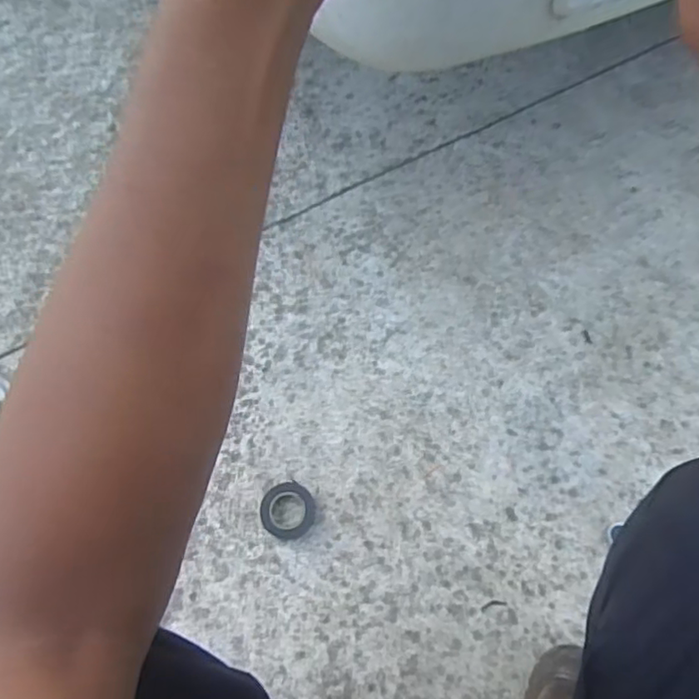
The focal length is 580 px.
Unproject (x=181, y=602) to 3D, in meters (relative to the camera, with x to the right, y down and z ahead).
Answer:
(-0.178, 0.268, 0.620)

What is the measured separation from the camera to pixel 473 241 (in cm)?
76.1

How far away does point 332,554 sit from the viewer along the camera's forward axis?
64.0 centimetres

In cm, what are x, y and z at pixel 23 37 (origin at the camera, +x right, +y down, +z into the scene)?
(-51.0, -48.8, 91.4)

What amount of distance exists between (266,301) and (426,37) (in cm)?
43.2

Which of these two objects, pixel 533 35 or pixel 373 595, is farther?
pixel 373 595

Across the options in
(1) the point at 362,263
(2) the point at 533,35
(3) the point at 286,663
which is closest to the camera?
(2) the point at 533,35

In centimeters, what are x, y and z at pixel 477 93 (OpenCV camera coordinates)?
(19.4, -38.9, 88.8)

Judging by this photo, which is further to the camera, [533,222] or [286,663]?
[533,222]

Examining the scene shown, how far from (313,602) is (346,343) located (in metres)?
0.299

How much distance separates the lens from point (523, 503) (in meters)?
0.632

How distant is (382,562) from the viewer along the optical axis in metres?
0.636

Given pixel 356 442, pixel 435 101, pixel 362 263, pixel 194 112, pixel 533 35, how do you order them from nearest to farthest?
1. pixel 194 112
2. pixel 533 35
3. pixel 356 442
4. pixel 362 263
5. pixel 435 101

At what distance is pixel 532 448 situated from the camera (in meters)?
0.654

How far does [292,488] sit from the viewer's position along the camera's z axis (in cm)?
64.6

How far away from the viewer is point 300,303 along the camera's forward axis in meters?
0.745

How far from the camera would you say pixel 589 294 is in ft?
2.415

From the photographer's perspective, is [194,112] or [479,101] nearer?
[194,112]

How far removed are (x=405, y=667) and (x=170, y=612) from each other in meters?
0.253

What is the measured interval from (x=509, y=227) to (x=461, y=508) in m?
0.374

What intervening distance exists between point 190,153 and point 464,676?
0.595 metres

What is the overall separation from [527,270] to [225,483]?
1.486 ft

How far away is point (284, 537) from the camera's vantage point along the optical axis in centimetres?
64.2
